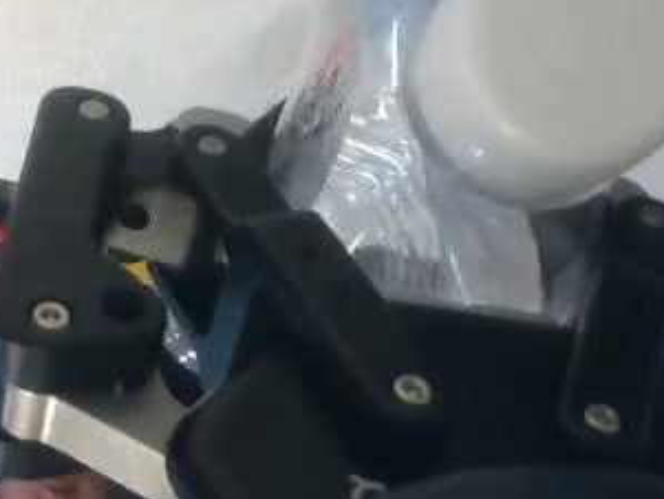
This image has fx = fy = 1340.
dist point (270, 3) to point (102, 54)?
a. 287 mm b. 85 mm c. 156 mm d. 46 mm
b
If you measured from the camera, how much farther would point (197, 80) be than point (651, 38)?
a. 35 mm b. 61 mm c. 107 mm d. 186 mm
d
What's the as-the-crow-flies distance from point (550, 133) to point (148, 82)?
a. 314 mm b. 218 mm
b
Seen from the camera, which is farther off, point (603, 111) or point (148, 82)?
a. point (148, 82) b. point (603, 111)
a
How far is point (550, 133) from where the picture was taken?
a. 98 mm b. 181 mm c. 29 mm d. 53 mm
b
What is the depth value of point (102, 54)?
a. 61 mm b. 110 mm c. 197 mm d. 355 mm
d
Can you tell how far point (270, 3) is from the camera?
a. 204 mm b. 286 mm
b
